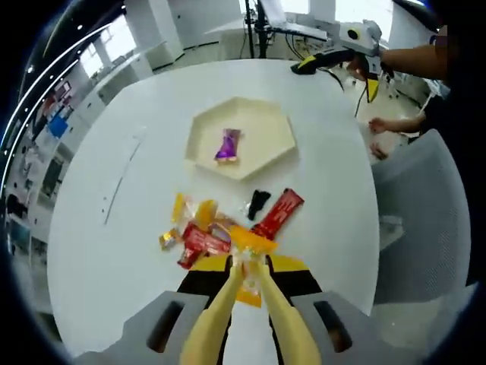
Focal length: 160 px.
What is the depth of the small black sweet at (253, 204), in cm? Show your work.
Actual span ~ 5.0 cm
Opposite edges: (246, 216), (264, 190)
Span in the image = sqrt((264 - 246)**2 + (216 - 190)**2) = 32 px
Depth = focal length * actual span / span in the image = 160 * 5.0 / 32 = 25.0 cm
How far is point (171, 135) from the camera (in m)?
0.352
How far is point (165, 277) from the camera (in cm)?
21.3
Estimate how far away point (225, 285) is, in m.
0.071
